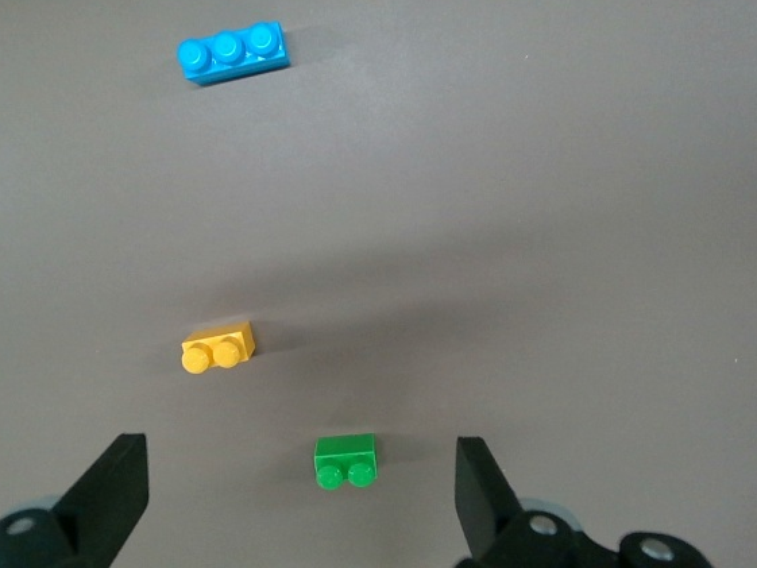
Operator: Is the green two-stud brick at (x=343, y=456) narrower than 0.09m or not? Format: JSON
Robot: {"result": true}
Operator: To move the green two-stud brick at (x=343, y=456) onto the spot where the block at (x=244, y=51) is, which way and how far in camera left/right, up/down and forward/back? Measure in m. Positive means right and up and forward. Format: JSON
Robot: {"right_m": -0.09, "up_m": 0.39, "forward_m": -0.07}
